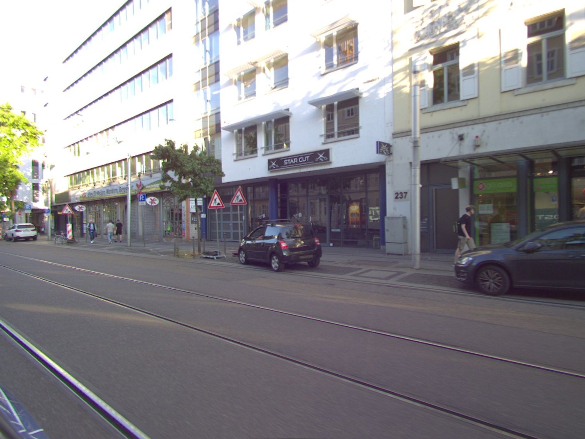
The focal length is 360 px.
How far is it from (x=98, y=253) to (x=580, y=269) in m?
21.8

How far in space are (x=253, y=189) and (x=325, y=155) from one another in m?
6.70

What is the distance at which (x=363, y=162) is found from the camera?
1514cm

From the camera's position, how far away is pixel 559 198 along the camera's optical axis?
37.4ft

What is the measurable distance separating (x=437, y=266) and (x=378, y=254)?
3.74 meters

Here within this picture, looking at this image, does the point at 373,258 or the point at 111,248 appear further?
the point at 111,248

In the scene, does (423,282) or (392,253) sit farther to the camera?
(392,253)

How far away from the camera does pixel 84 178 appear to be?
3668 centimetres

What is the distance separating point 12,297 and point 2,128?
146ft

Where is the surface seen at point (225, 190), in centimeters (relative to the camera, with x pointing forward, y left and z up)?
(2388, 441, 183)

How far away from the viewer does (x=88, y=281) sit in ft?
31.4

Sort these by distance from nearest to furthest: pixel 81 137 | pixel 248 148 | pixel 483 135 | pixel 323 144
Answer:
pixel 483 135
pixel 323 144
pixel 248 148
pixel 81 137

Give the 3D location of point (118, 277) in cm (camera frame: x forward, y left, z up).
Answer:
(1046, 497, -159)

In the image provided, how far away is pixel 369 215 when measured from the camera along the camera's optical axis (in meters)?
16.7

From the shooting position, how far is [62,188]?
40849mm

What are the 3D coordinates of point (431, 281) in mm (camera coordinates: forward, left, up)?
(9094, -3487, -1510)

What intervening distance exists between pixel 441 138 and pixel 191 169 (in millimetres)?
9980

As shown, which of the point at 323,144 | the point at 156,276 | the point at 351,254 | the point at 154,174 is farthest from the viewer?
the point at 154,174

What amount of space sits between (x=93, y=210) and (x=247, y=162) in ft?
83.1

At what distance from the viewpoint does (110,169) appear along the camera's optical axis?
3251 centimetres

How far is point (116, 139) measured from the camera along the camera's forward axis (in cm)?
3177

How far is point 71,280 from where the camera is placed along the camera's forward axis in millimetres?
9840

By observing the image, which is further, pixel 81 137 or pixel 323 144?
pixel 81 137
